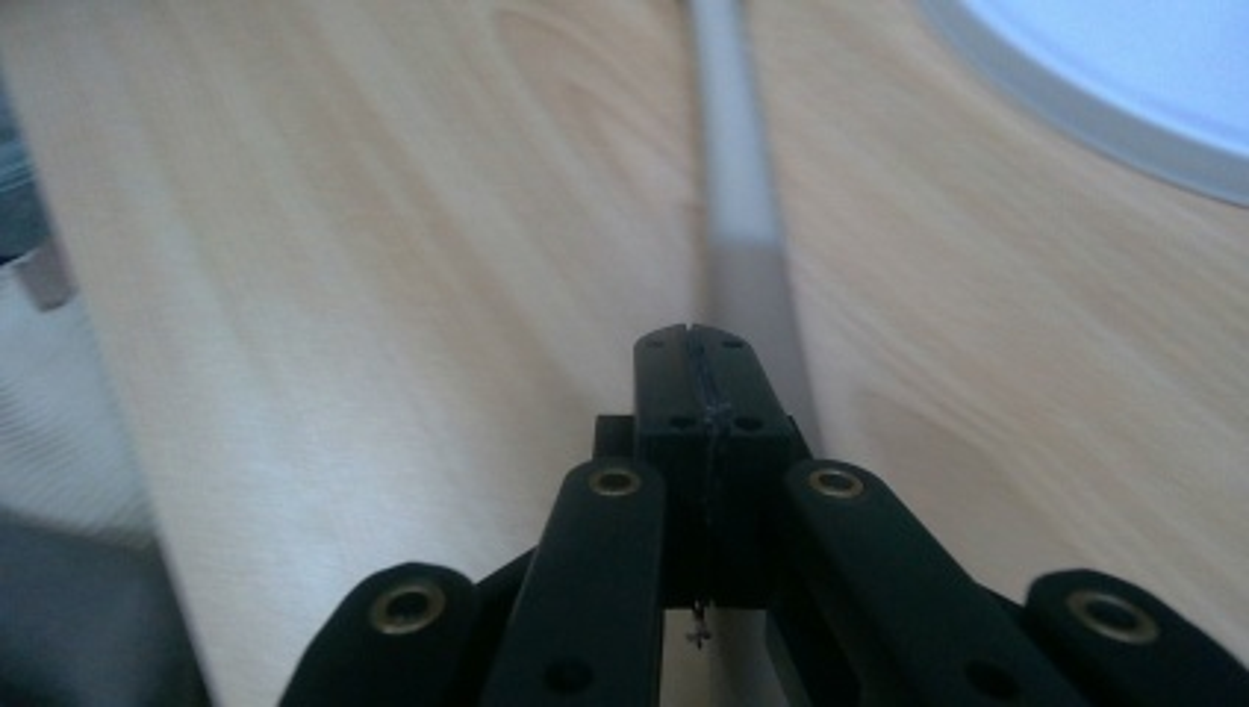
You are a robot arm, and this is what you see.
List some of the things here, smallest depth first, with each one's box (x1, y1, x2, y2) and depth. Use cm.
- white plastic stick: [689, 0, 819, 454], 13.9 cm
- white plate: [919, 0, 1249, 206], 15.6 cm

